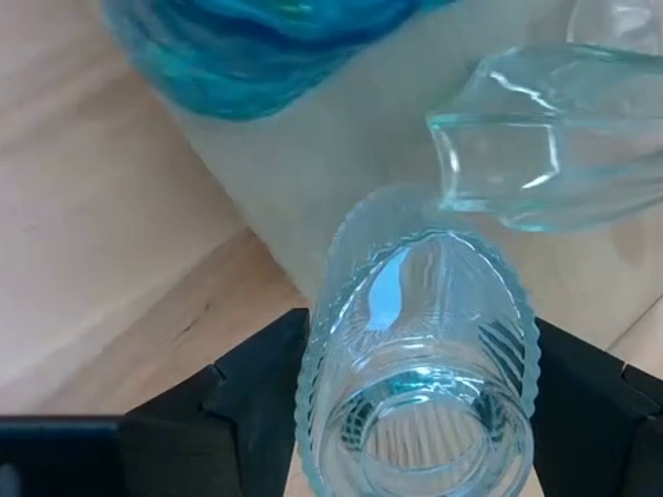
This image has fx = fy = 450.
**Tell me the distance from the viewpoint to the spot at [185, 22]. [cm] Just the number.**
12.5

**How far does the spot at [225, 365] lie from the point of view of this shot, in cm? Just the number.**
7.5

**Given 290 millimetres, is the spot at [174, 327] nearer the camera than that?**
yes

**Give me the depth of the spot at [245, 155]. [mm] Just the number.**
144

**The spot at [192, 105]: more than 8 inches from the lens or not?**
no

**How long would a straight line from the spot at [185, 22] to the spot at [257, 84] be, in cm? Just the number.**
2.4

